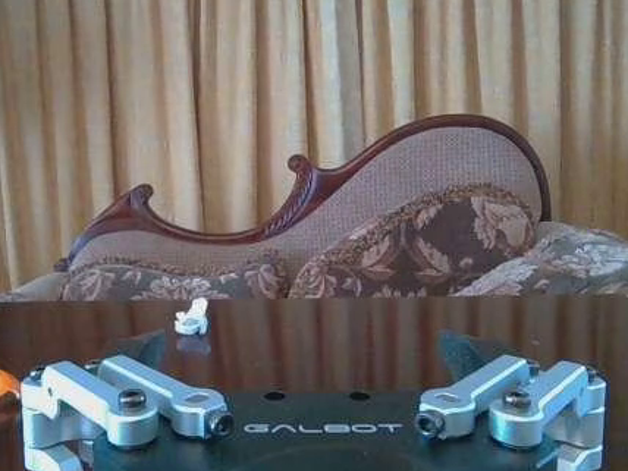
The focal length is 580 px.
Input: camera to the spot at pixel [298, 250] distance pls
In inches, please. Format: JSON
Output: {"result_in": 75}
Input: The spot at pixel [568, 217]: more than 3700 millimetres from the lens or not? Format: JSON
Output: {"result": false}
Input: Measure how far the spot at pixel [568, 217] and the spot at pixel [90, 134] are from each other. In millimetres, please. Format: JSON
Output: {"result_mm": 2094}
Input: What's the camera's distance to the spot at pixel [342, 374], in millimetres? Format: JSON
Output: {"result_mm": 545}
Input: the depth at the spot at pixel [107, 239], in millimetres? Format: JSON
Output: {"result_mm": 1969}
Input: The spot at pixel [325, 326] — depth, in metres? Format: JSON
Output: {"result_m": 0.67}
